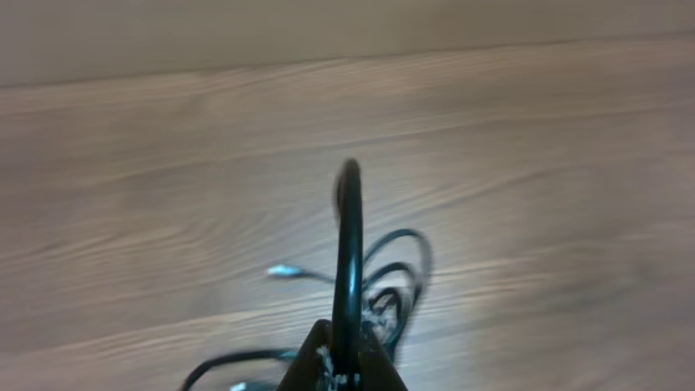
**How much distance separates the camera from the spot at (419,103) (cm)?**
I'd estimate 65.1 centimeters.

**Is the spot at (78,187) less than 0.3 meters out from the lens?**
no

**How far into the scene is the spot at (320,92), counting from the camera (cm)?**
Maybe 63.9 centimeters.

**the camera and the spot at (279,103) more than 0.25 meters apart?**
yes

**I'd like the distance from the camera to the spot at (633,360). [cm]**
Depth: 50.8 centimeters.

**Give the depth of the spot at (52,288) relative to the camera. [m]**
About 0.469 meters from the camera.

